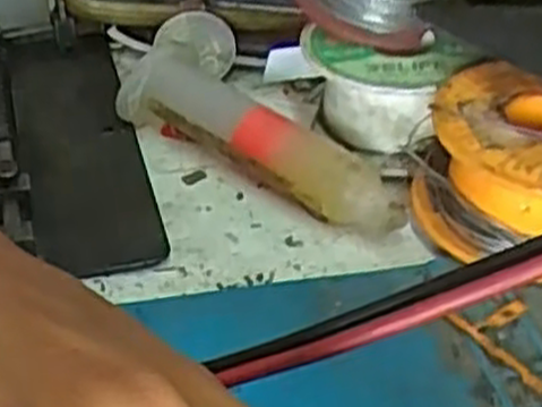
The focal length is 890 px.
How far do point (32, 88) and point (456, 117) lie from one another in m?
0.136

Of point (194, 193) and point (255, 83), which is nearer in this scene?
point (194, 193)

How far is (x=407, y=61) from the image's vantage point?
25.3 cm

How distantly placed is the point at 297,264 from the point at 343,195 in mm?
21

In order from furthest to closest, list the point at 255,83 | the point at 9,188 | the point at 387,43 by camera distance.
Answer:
the point at 255,83 > the point at 387,43 > the point at 9,188

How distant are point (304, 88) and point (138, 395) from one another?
0.187m

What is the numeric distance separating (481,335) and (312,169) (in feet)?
0.193

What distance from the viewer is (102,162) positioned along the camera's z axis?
0.264 metres

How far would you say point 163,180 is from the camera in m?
0.257

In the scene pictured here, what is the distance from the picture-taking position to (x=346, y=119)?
26.7 centimetres

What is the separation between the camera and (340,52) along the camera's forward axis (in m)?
0.259

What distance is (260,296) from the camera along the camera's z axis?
227 mm

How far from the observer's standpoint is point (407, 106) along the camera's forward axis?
0.249 meters

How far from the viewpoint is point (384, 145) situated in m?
0.266

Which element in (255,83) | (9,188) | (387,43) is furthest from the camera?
(255,83)

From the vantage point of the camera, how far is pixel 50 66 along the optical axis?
0.976 ft

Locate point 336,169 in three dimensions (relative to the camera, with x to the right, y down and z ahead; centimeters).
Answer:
(1.6, -0.8, 23.7)

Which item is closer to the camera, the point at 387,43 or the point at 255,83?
the point at 387,43

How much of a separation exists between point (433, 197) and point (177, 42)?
91 millimetres

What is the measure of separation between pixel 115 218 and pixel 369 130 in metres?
0.076

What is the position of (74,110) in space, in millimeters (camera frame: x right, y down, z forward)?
(-61, -29, 275)

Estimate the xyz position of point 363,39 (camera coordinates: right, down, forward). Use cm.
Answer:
(2.5, -4.6, 26.3)
